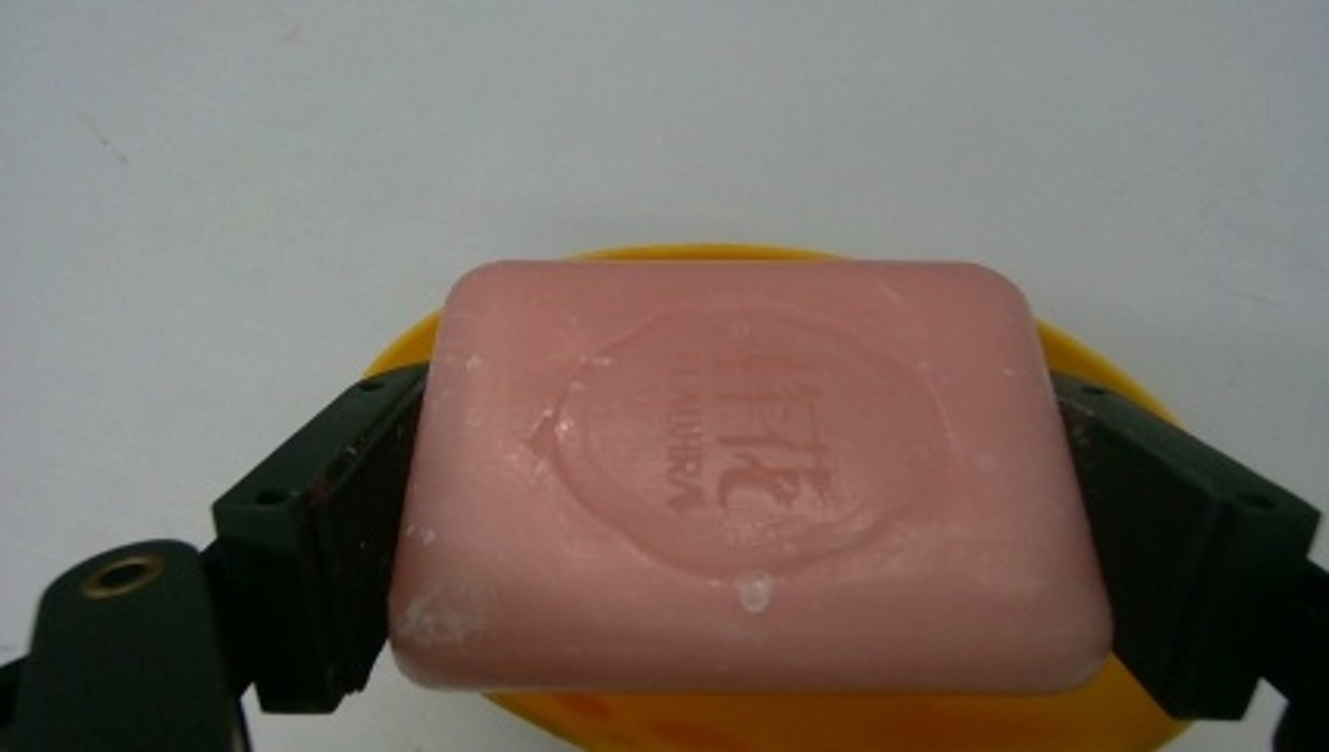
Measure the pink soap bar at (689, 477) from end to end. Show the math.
Actual span ~ 7.3 cm
Edge pixels: (412, 477), (1073, 477)
Span in the image = 1073 - 412 = 661 px
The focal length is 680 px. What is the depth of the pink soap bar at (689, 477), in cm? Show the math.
Depth = focal length * actual span / span in the image = 680 * 7.3 / 661 = 7.5 cm
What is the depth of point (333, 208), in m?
0.203
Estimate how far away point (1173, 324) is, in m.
0.152
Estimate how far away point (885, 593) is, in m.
0.068
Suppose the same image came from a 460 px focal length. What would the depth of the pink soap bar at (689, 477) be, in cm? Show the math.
Depth = focal length * actual span / span in the image = 460 * 7.3 / 661 = 5.1 cm
